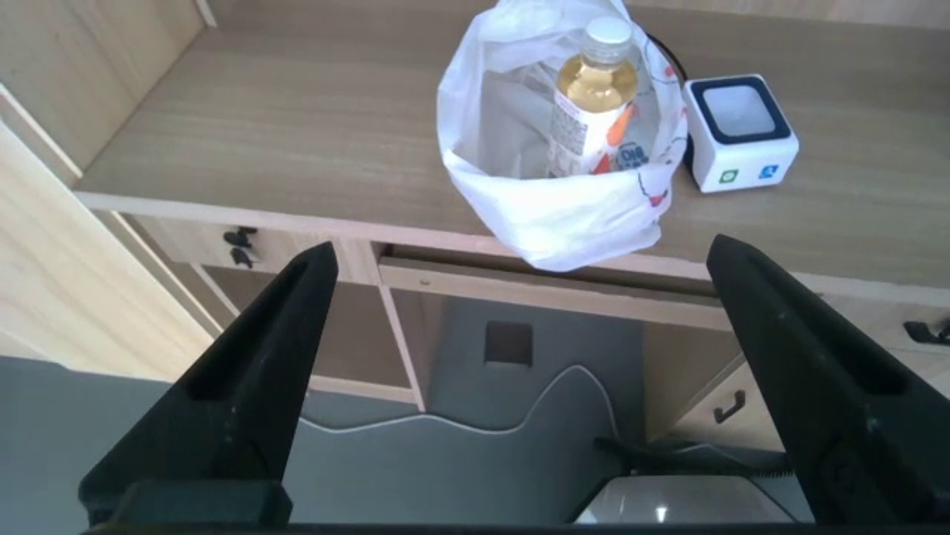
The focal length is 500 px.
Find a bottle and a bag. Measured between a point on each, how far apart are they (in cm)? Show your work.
Bottle: at (595, 94), depth ≈ 40.1 cm
Bag: at (572, 222), depth ≈ 40.8 cm
Gap in the image plane ≈ 10.4 cm
Depth gap = 40.8 − 40.1 = 0.7 cm
Total distance = √(gap in the image plane² + depth gap²) = √(10.4² + 0.7²) = 10.4 cm
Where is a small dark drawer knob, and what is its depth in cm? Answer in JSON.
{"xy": [720, 415], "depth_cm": 79.9}
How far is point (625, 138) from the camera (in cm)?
54.7
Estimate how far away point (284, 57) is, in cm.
64.7
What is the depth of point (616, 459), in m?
1.022
